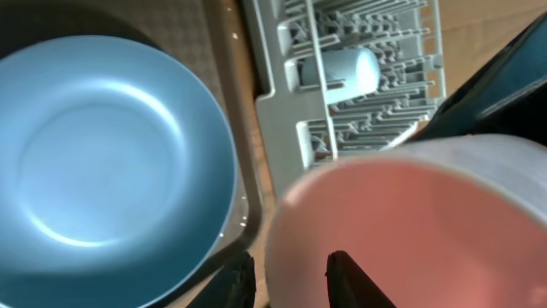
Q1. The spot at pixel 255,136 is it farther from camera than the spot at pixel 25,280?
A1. Yes.

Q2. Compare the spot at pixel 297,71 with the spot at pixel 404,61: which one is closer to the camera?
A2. The spot at pixel 297,71.

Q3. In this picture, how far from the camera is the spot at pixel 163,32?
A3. About 30.9 cm.

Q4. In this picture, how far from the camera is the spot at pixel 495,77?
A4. About 10.5 cm.

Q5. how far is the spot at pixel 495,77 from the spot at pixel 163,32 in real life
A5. About 28.9 cm.

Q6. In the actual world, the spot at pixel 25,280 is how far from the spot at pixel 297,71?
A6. About 29.8 cm.

